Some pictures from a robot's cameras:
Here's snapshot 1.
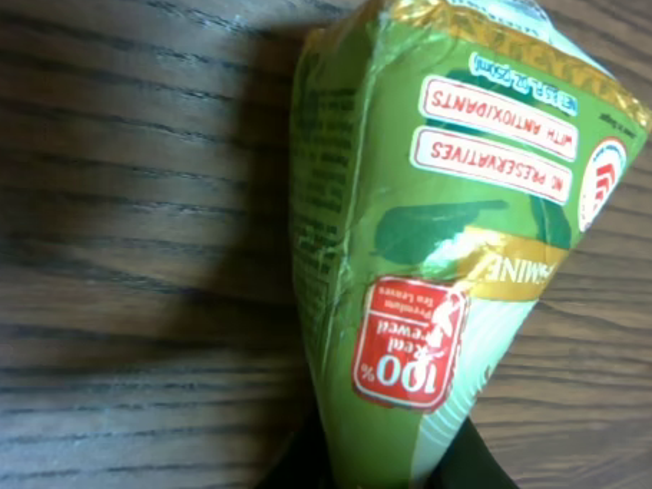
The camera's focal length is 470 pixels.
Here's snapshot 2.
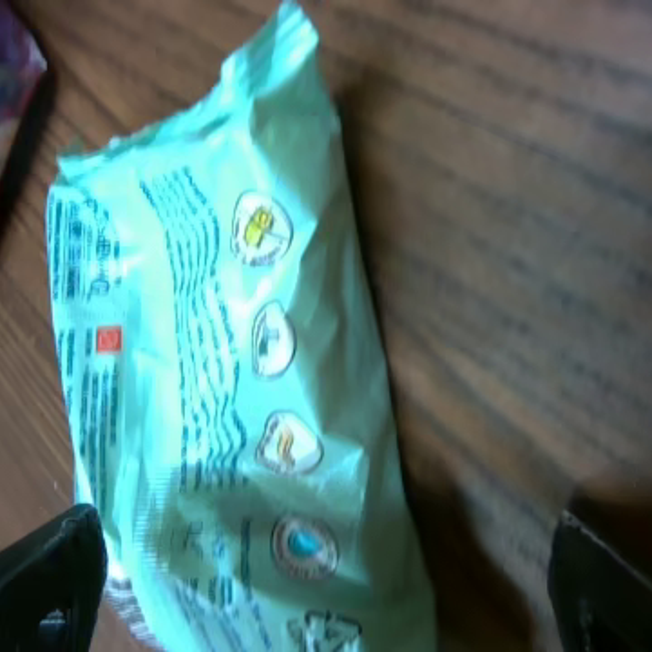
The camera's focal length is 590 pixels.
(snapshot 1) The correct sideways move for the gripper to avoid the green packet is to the left.
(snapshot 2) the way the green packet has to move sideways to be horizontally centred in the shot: right.
